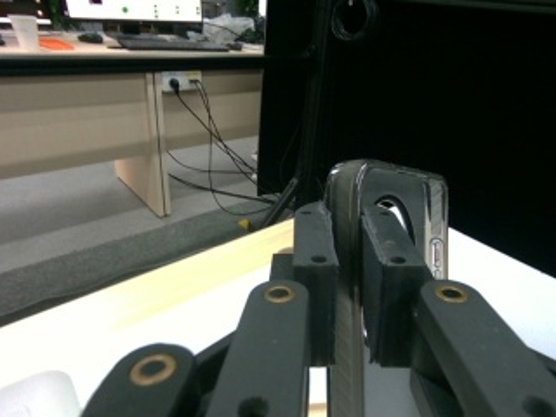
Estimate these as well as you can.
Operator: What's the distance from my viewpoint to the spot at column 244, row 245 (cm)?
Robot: 57.8 centimetres.
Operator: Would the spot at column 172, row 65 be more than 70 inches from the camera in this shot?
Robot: No.
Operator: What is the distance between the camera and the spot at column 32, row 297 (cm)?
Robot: 138.4 centimetres.
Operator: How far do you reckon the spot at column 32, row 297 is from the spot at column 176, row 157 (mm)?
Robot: 1291 millimetres.
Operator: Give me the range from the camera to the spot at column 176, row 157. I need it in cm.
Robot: 248.5 centimetres.
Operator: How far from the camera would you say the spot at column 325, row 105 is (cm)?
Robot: 148.0 centimetres.
